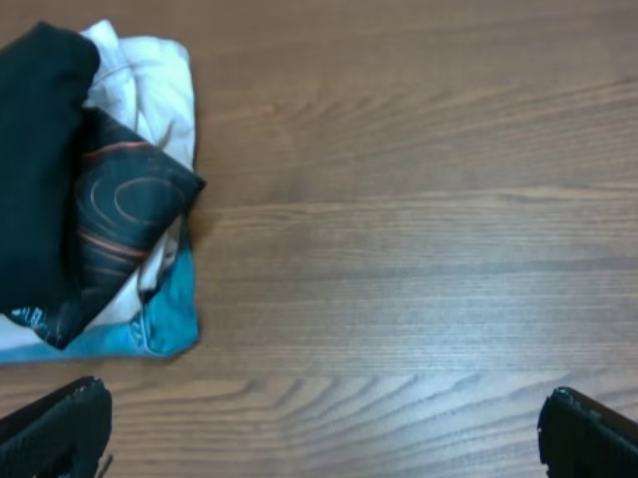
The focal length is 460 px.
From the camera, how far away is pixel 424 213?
413mm

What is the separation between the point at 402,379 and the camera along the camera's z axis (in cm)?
35.5

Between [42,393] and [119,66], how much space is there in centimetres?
28.8

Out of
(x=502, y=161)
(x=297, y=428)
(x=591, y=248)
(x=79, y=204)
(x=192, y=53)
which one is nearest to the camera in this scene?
(x=79, y=204)

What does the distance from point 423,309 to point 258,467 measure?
179 millimetres

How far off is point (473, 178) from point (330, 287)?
16.9 cm

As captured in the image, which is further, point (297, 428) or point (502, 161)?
point (502, 161)

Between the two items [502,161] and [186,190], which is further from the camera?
[502,161]

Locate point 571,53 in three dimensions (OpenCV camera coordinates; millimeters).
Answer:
(264, -194, 467)

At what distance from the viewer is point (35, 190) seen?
28.0 centimetres

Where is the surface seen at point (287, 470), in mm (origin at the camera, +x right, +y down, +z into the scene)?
(-24, 174, 339)

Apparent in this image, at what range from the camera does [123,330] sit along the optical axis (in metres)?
0.359

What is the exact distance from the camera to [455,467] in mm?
326

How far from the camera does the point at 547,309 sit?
36.3cm

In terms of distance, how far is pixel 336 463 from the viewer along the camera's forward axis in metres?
0.337

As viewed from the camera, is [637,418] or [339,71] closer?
[637,418]

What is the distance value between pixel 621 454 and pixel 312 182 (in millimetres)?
386

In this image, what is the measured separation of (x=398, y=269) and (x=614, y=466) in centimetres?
32.4

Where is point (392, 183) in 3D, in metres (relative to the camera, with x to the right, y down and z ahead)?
(0.070, -0.052, 0.429)

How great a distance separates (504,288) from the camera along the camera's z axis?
37.5 centimetres

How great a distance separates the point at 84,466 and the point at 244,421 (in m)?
0.289

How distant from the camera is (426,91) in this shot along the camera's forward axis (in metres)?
0.470

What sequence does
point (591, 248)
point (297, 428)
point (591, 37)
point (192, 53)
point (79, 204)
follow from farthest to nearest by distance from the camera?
point (192, 53) > point (591, 37) > point (591, 248) > point (297, 428) > point (79, 204)
